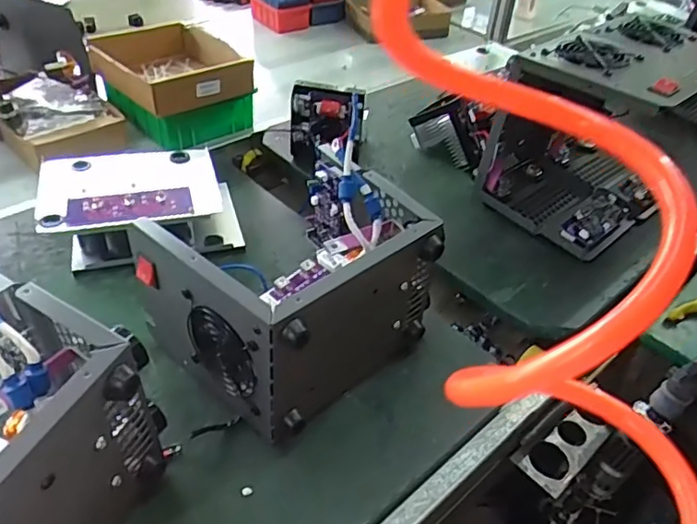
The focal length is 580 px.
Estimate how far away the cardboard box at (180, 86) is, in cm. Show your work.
Opposite edges: (108, 83), (249, 57)
Real size ≈ 22.7 cm
Apparent size = √((249 - 108)² + (83 - 57)²) = 143 px
Depth = focal length × real size / apparent size = 580 × 22.7 / 143 = 92.1 cm
